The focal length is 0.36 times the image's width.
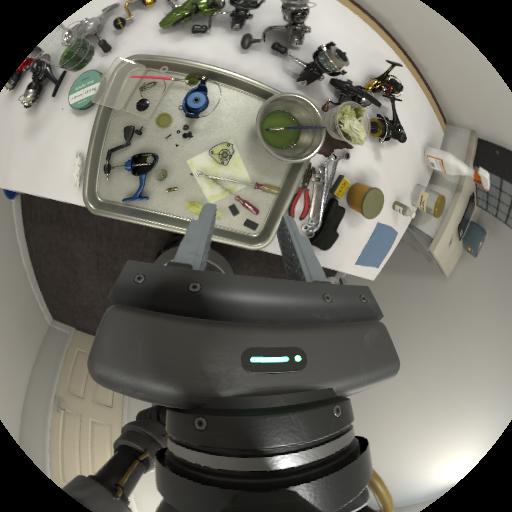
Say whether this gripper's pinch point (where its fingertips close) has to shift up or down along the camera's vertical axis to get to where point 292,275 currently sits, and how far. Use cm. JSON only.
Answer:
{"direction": "down", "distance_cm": 4.2}

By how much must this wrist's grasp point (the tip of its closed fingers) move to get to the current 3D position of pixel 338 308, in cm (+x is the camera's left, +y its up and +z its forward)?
(-3.9, -5.1, -8.5)

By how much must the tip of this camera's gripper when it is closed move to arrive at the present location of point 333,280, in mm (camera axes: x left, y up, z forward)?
(-143, -73, 151)

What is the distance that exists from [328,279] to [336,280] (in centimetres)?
1.5

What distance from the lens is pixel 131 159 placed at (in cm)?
24.4

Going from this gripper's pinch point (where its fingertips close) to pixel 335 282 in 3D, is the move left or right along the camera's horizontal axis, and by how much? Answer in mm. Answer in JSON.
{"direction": "right", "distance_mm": 145}

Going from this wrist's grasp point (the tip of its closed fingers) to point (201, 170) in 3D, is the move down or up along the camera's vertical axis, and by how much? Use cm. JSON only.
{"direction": "up", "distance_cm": 13.0}

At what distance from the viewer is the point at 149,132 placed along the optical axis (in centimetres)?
24.0

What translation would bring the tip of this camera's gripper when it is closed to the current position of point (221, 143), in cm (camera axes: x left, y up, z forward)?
(5.6, 17.3, 13.5)

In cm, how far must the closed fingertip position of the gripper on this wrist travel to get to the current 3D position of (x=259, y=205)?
24.0

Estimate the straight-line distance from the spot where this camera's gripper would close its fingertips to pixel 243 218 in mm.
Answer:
241

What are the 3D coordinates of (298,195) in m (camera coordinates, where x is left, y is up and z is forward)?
(-0.093, 0.133, 0.379)

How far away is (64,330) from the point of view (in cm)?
117.8

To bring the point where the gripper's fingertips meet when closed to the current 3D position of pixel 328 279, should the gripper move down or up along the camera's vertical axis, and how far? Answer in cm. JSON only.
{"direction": "down", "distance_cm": 7.2}

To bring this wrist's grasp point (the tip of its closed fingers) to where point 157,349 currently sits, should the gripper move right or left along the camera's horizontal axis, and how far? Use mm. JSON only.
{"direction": "left", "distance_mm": 20}

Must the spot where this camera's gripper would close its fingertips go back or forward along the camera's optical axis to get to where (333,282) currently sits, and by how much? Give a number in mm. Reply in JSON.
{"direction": "forward", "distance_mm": 146}

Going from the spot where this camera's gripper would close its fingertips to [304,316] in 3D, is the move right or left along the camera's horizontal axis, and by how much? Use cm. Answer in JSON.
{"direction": "right", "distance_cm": 2.3}

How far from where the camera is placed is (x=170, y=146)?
0.267m
